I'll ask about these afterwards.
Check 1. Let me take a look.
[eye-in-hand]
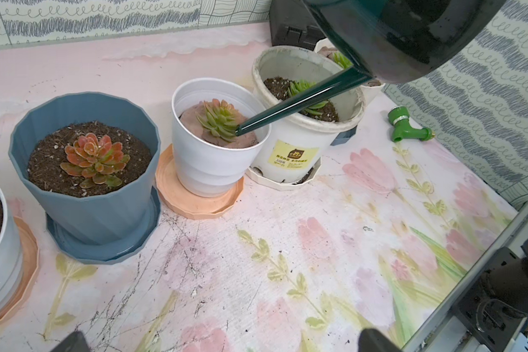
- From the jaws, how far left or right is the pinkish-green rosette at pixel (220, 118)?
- 5 millimetres to the left
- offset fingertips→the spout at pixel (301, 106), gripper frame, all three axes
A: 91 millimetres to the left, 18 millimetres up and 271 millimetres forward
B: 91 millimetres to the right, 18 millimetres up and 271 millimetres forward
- B: 91 millimetres to the right, 18 millimetres up and 271 millimetres forward
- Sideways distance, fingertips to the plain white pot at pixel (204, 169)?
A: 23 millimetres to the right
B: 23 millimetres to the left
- B: 23 millimetres to the left
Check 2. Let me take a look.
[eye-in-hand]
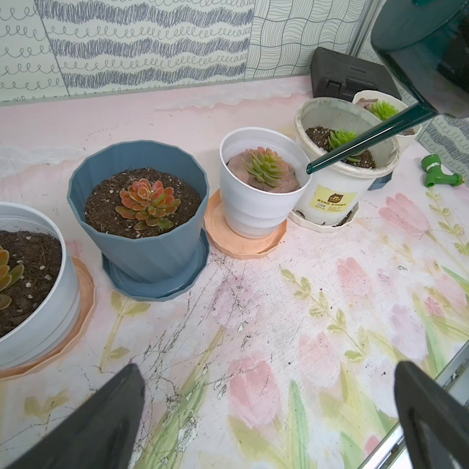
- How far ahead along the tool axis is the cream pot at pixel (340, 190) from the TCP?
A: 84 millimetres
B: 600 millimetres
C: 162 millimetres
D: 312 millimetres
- D: 312 millimetres
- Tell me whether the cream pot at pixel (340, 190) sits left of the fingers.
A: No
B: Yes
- A: No
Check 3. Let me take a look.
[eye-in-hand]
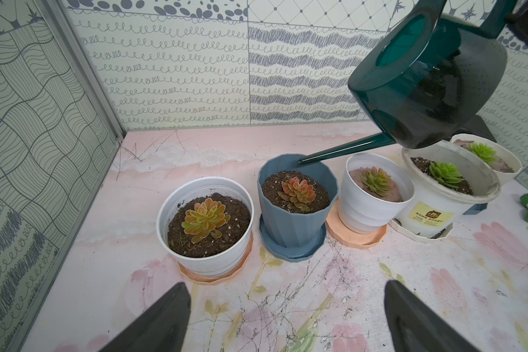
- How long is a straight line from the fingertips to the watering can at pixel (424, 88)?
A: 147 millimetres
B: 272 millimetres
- B: 272 millimetres
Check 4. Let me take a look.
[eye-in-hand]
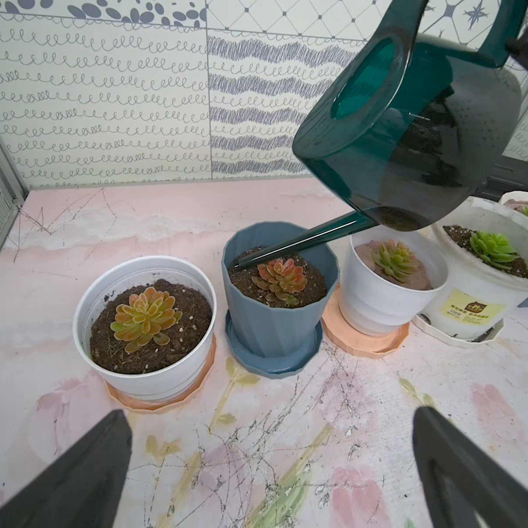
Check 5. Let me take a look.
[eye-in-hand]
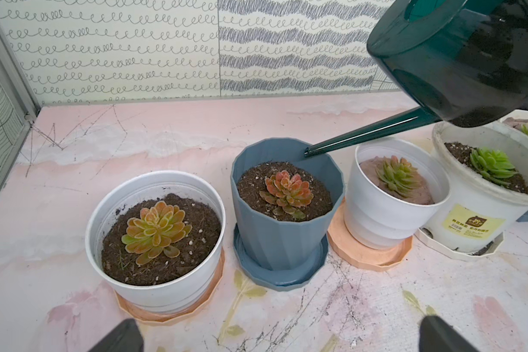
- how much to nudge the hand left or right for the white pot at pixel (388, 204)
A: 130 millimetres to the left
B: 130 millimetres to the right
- B: 130 millimetres to the right
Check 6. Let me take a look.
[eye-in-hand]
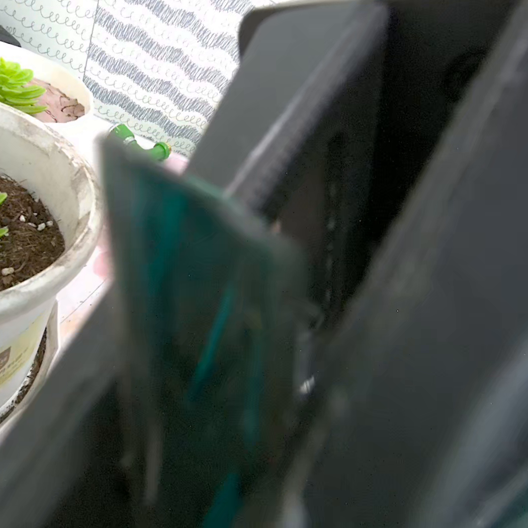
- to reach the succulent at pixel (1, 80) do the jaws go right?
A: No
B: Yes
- A: No
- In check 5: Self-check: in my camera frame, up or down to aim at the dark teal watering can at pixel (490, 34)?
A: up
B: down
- A: up
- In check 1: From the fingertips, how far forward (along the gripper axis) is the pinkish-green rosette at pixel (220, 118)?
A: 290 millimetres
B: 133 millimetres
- A: 290 millimetres
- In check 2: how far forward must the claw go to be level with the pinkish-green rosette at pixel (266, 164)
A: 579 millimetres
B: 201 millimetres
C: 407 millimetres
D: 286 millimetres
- D: 286 millimetres
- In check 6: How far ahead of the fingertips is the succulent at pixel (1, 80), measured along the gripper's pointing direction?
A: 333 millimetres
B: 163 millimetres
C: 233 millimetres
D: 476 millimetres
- C: 233 millimetres
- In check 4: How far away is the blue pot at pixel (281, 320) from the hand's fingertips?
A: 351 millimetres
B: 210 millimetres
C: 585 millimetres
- B: 210 millimetres
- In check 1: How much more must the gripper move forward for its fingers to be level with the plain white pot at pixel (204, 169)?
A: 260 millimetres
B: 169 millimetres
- A: 260 millimetres
